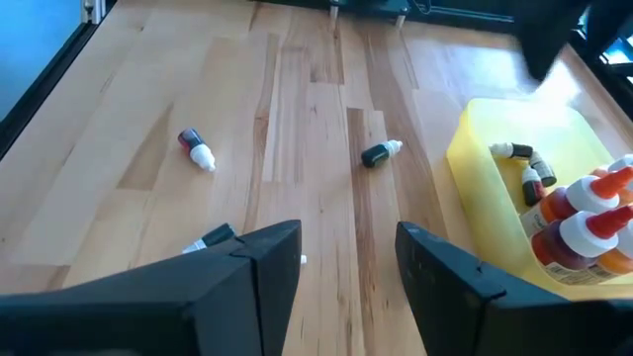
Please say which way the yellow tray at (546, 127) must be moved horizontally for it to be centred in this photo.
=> left
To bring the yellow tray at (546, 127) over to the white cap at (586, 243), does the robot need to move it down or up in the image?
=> down
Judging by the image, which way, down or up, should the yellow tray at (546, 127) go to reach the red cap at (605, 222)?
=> down
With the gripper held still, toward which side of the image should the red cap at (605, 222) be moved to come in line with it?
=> left
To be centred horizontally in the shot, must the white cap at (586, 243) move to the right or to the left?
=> left
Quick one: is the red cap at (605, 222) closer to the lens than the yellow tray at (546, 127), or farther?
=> closer
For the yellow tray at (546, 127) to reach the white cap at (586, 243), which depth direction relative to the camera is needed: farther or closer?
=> closer
